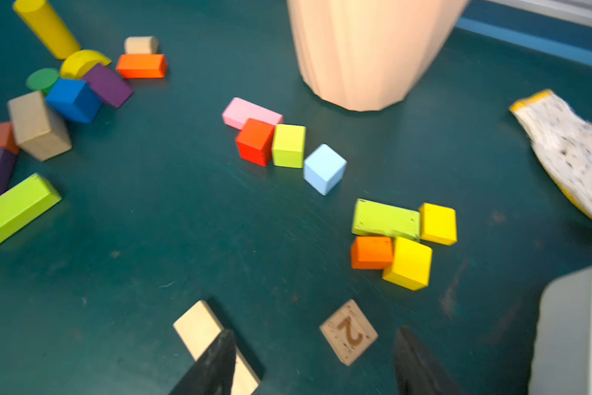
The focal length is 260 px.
<question>How far is the wooden number tile seen at (349, 331) from the end of the gripper fingers?
[1] 4 inches
[2] 8 inches</question>
<answer>1</answer>
<question>Estimate the distance from the fingertips to the white storage bin seen at (564, 342).
[1] 8 inches
[2] 5 inches</question>
<answer>1</answer>
